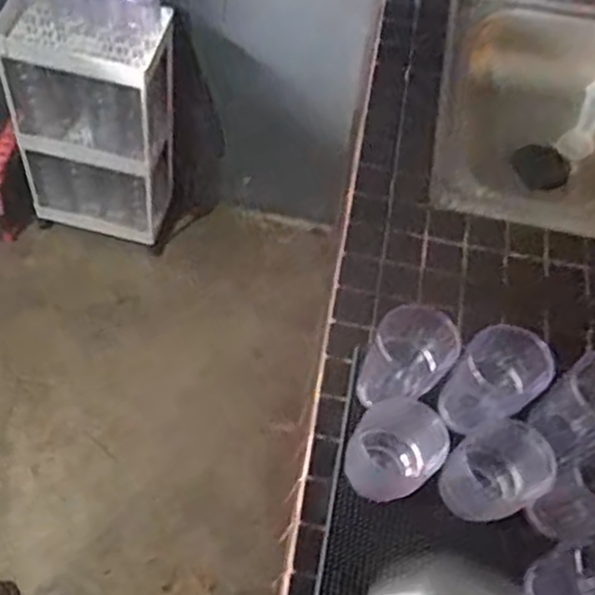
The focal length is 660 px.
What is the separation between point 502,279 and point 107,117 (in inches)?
42.99

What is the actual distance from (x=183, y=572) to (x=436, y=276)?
938 millimetres

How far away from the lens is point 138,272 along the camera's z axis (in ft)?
6.28

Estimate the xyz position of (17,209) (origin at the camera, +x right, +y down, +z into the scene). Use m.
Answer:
(-0.801, -0.246, 1.855)

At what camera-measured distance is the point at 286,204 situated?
2.10m

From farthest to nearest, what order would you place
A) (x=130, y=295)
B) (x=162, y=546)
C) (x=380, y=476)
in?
(x=130, y=295), (x=162, y=546), (x=380, y=476)

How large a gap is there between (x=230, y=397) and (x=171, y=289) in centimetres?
40.4

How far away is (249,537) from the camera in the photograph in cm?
147.4

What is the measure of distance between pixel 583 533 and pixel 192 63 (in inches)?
57.46

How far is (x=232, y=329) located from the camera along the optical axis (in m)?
1.79

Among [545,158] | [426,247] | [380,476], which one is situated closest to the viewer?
[380,476]

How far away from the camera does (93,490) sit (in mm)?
1509

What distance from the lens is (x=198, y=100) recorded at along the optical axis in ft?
6.02

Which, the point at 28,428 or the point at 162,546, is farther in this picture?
the point at 28,428

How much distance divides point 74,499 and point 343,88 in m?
1.25

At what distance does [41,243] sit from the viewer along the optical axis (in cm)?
189.0

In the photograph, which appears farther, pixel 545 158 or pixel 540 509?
pixel 545 158

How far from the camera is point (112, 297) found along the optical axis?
6.066 feet

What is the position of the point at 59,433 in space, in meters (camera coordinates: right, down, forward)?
(-0.609, 0.345, 1.593)

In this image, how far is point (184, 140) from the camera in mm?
1914

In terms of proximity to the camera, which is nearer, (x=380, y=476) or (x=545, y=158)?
(x=380, y=476)

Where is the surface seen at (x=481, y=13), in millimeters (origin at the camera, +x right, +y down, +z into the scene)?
(292, -460, 1290)

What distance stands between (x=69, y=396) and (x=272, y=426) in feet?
1.78
